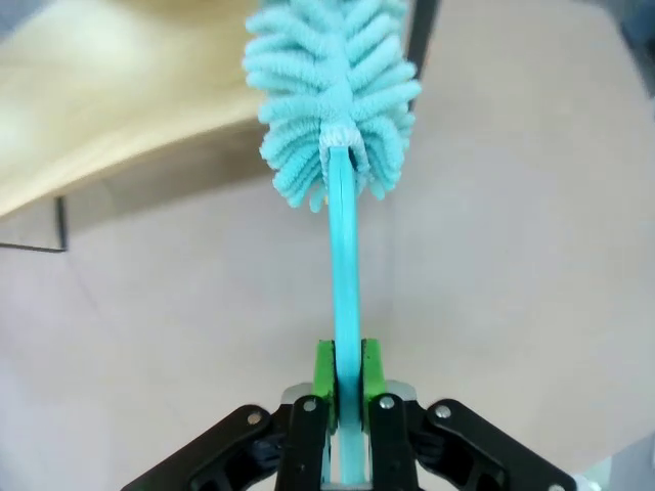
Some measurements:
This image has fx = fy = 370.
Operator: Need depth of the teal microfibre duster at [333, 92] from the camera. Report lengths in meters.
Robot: It's about 0.126 m away.
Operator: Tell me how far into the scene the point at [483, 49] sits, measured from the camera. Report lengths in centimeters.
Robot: The camera is 33.0 cm from the point at [483, 49].
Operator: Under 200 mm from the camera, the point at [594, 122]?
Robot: No.
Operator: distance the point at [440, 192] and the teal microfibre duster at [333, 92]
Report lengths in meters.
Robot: approx 0.237 m
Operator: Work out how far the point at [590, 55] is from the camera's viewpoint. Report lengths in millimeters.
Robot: It's 304 mm away.
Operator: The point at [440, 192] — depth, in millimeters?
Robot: I'd estimate 336 mm.
